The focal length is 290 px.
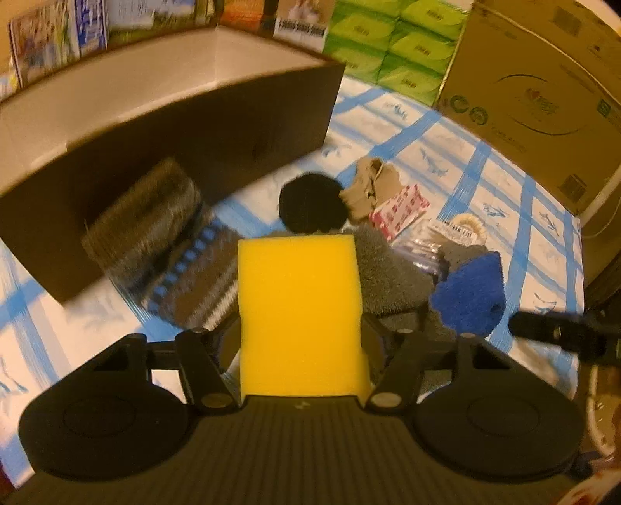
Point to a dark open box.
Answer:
(202, 128)

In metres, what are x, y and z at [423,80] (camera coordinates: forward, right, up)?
(0.496, 0.256, 0.349)

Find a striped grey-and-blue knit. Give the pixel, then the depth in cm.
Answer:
[163, 237], 18.2 cm

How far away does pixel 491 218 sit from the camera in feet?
1.10

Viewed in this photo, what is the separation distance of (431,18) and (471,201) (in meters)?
0.40

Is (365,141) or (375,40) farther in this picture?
(375,40)

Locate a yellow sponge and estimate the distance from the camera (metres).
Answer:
(299, 311), 0.147 metres

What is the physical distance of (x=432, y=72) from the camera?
479mm

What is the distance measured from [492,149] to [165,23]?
84.5 centimetres

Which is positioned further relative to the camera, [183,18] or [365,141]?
[183,18]

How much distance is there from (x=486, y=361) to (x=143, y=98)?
18.48 inches

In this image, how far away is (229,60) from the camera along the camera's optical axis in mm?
369

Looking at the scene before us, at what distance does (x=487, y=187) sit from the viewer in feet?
1.25

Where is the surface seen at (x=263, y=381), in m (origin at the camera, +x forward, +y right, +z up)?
(0.134, -0.019, -0.068)

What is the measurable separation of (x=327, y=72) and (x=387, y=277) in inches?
8.21

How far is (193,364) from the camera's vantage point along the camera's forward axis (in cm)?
7.5

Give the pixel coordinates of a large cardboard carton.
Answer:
(536, 86)

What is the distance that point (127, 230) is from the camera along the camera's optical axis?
0.16 meters

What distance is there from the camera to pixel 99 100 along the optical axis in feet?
0.93

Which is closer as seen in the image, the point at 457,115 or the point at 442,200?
the point at 442,200

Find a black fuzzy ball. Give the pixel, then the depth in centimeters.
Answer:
(311, 202), 27.9 centimeters

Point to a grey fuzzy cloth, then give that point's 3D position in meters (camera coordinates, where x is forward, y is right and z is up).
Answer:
[388,272], at (0.197, 0.061, -0.018)

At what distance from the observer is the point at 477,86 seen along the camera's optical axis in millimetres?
434
